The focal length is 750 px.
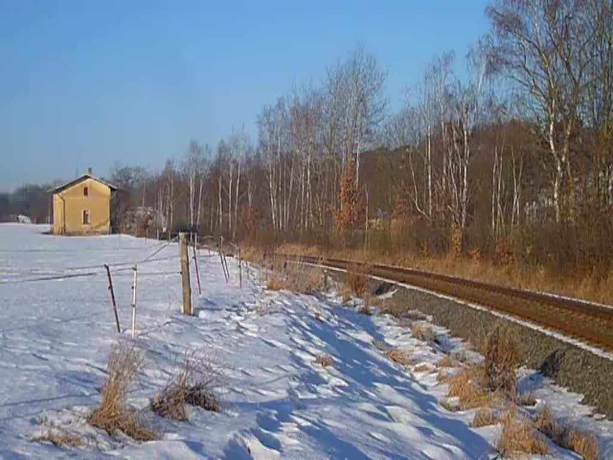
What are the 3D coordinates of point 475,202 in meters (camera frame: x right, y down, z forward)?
(10.94, -1.76, 48.34)

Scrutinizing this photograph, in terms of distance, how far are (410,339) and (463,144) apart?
92.1 ft

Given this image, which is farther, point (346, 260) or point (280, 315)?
point (346, 260)

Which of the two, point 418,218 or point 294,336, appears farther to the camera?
point 418,218

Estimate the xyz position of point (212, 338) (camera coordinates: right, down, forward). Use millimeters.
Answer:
(-1523, 1746, 12070)

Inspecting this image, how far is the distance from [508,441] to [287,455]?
10.0 feet

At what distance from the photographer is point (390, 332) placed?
18906 millimetres

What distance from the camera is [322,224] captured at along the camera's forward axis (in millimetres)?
55188

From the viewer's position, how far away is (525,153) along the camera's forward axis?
45.4m

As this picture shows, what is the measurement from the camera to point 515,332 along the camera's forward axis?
15.0 metres

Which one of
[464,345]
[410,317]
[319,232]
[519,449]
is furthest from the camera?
[319,232]

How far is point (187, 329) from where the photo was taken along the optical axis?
12453 mm

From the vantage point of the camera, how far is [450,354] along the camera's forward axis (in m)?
15.5

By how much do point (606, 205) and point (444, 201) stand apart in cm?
2031

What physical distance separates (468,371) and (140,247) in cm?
4455

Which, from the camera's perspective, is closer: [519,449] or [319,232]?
[519,449]

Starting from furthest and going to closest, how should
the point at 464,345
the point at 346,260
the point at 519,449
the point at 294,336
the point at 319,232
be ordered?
the point at 319,232 > the point at 346,260 > the point at 464,345 > the point at 294,336 > the point at 519,449

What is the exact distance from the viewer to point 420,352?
1562cm

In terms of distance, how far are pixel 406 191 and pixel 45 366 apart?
1633 inches

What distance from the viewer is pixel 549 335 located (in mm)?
13898

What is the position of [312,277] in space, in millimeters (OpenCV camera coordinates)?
(223, 1692, 26562)

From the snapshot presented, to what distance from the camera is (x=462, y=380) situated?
38.7 feet

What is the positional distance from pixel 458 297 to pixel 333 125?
38.7 metres
